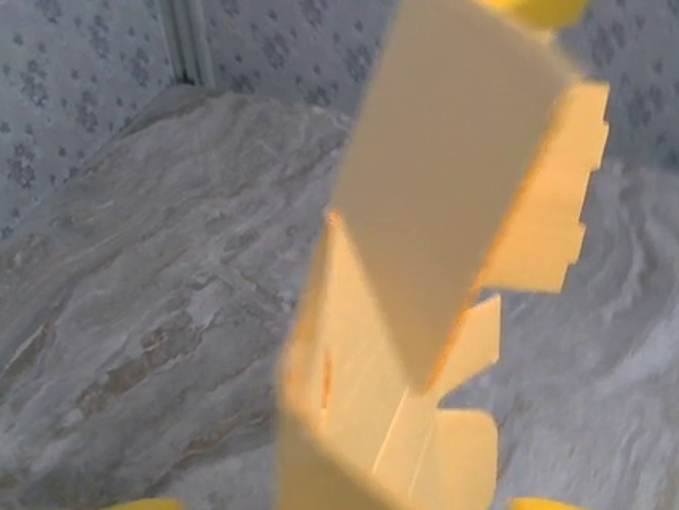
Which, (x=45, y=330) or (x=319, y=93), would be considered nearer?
(x=45, y=330)

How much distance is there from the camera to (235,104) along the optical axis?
815 millimetres

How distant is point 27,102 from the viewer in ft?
2.140

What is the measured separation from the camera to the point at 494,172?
0.068 meters

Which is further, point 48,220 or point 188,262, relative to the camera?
point 48,220

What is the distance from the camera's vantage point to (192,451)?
448 mm

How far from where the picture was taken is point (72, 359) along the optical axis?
20.16 inches

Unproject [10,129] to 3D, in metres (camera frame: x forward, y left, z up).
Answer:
(0.637, 0.334, 0.127)

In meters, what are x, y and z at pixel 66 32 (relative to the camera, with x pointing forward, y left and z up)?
(0.687, 0.296, 0.240)

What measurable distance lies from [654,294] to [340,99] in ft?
1.597

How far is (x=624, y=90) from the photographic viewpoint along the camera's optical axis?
2.380ft

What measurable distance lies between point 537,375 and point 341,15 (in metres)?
0.515

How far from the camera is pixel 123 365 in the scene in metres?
0.507

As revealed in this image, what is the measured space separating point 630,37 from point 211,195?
48.1cm

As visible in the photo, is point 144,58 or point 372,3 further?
point 144,58

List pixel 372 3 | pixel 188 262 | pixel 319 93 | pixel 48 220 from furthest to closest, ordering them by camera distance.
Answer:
pixel 319 93
pixel 372 3
pixel 48 220
pixel 188 262

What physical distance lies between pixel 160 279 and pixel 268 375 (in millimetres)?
156

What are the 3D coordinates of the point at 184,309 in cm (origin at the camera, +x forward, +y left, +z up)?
(55.2, 13.8, -4.9)

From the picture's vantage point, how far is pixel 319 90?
2.865 ft

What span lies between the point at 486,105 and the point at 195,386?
457 millimetres

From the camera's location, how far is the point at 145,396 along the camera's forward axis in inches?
19.09

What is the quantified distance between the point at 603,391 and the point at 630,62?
0.405 metres

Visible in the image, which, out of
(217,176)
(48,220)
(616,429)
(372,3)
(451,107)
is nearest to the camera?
(451,107)
